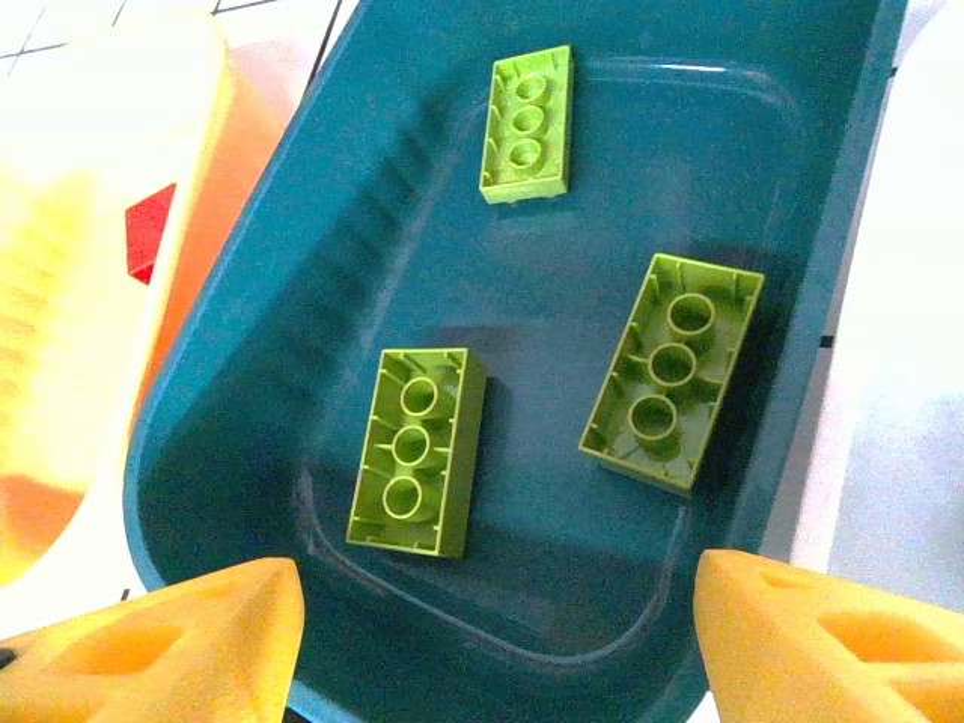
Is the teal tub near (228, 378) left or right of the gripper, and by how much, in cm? 8.3 centimetres left
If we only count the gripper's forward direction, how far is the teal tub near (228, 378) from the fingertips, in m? about 0.100 metres
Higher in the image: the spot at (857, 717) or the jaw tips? the jaw tips
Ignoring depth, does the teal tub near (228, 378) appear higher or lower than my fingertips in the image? higher
